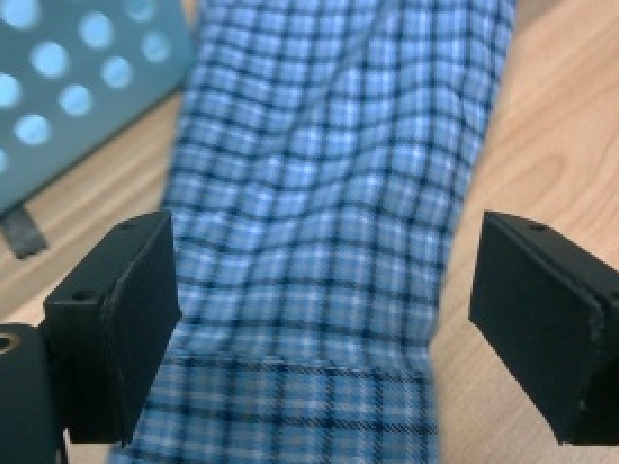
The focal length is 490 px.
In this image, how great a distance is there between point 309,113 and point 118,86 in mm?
61

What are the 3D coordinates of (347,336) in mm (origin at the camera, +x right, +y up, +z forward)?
(10, -27, 127)

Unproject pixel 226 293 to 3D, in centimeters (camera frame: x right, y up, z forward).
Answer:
(-2.4, -1.7, 13.6)

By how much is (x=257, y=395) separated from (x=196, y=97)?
0.10 m

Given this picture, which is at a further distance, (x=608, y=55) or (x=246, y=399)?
(x=608, y=55)

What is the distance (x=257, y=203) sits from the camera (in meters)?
0.15

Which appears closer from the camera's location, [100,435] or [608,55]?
[100,435]

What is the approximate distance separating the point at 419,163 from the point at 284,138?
0.143 feet

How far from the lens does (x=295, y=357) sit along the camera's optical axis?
4.89 inches

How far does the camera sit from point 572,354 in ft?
0.22

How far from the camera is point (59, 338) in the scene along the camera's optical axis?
0.07m

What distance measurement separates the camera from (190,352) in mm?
127

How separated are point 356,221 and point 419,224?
0.02m

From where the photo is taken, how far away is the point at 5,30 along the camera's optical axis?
11.6cm

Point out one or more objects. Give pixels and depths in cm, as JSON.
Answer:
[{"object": "cuff", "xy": [293, 422], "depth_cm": 11.7}]

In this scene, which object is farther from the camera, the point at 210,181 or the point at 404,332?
the point at 210,181

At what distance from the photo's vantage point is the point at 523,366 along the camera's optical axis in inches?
3.09

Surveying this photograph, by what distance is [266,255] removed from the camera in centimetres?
14.0
